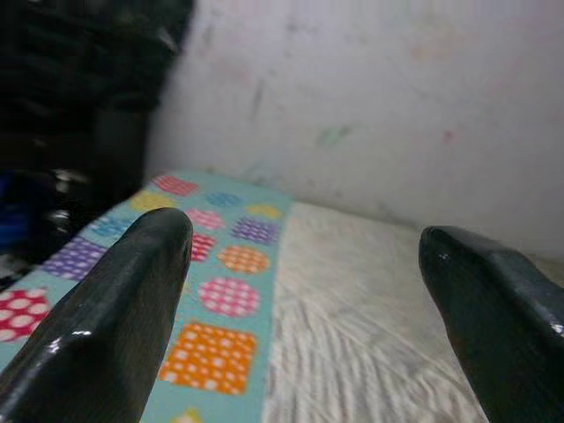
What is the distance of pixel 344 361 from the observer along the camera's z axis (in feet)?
2.123

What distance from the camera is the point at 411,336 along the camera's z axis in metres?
0.764

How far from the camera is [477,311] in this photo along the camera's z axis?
0.248 feet

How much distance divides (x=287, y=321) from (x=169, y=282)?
26.17 inches

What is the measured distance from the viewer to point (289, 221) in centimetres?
118.6

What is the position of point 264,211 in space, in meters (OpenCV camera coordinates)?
(-0.070, 0.003, 1.200)

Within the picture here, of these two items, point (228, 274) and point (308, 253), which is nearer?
point (228, 274)

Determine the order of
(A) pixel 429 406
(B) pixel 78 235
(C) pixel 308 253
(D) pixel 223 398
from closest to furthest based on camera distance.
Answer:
(D) pixel 223 398, (A) pixel 429 406, (B) pixel 78 235, (C) pixel 308 253

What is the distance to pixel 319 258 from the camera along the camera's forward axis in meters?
0.996

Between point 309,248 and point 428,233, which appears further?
point 309,248

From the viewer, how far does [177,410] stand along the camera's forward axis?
0.486m

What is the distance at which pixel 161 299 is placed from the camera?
0.079 meters

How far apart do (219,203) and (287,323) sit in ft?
1.833

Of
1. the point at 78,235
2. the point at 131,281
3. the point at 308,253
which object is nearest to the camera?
the point at 131,281

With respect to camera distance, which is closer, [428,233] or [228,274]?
[428,233]

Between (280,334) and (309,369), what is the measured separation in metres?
0.090

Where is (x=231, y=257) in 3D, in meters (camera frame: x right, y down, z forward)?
(-0.134, 0.115, 0.884)

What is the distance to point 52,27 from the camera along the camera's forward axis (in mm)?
930

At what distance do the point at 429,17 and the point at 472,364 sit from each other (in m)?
1.393

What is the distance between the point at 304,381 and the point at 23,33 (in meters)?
1.080

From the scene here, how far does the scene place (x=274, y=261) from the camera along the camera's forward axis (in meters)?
0.921

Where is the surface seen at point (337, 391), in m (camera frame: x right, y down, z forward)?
(0.085, 0.294, 0.581)
